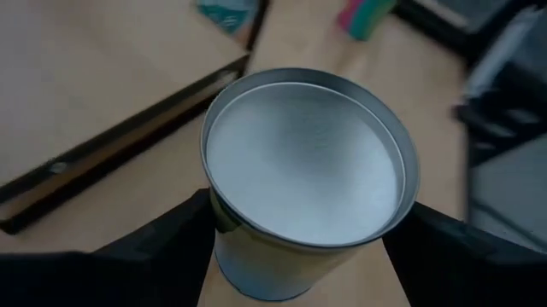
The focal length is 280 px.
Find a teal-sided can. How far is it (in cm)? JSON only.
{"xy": [310, 159], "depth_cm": 8.8}
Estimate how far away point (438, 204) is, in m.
0.291
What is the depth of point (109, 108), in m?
0.172
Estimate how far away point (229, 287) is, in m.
0.182
